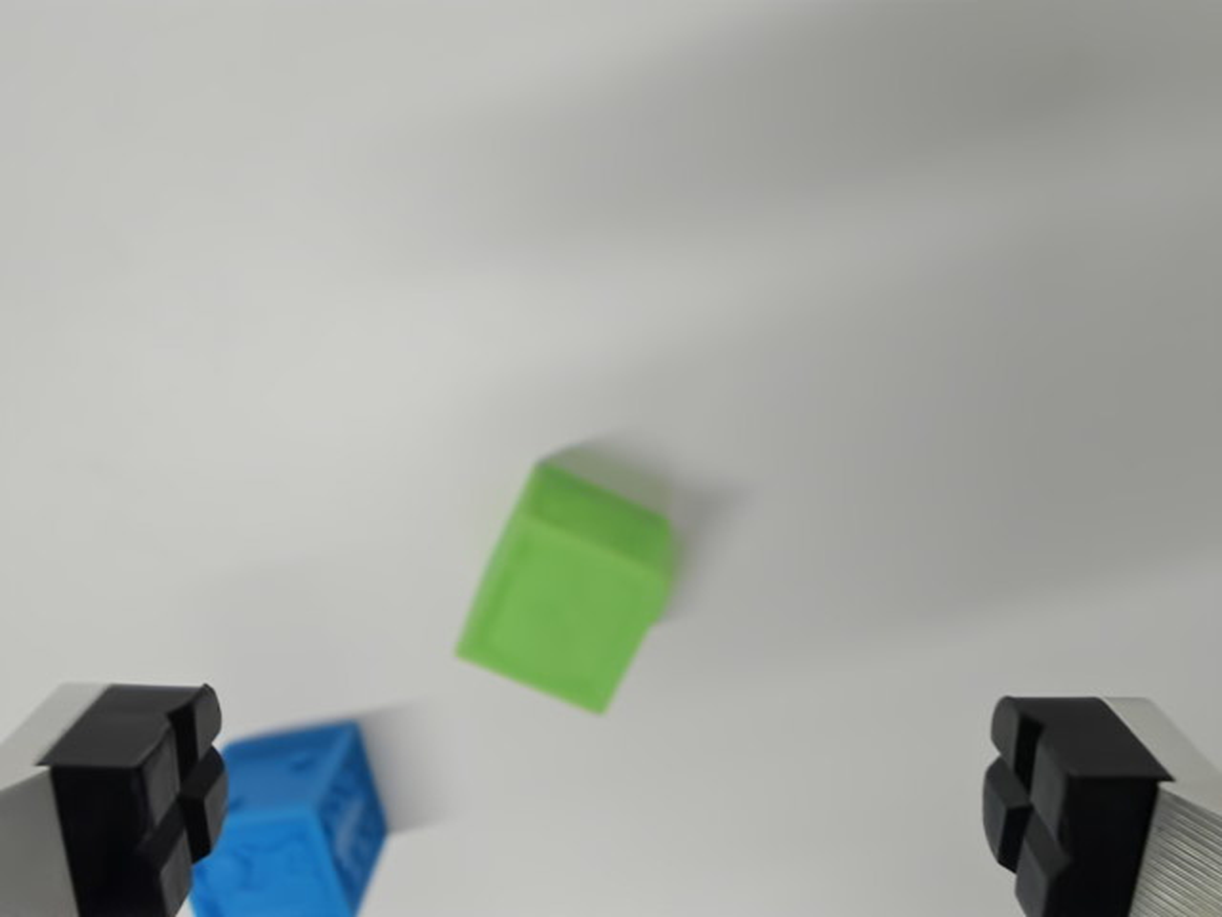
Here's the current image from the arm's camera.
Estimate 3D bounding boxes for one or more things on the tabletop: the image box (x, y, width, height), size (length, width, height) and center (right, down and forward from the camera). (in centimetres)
green block: [458, 464, 216, 249]; [5.8, 5.4, 5.3]; [-1.4, 4.1, 33.3] cm

